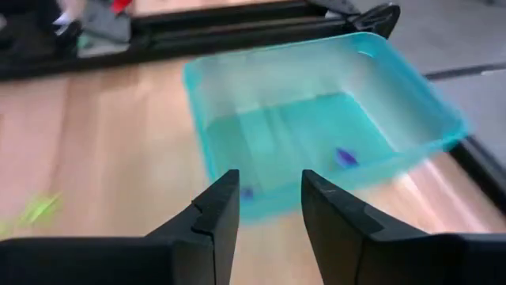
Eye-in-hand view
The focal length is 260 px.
[request] If the small purple trinket at 345,158 were knocked straight sideways toward the farther of the photo's left and right edges, which edge would it head for, right or left?
a. left b. right
[reply] a. left
[request] Would the small purple trinket at 345,158 appear on the left or right if this photo were shown mirrored?
a. left b. right
[reply] a. left
